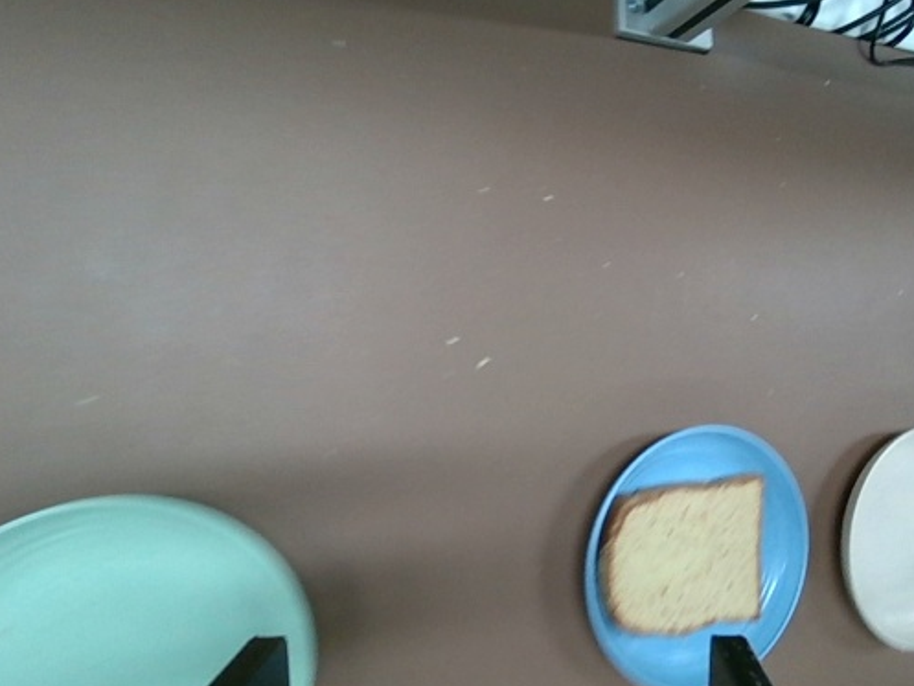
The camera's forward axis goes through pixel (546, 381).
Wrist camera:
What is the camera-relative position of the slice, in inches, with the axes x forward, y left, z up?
(20.7, -3.9, -4.8)

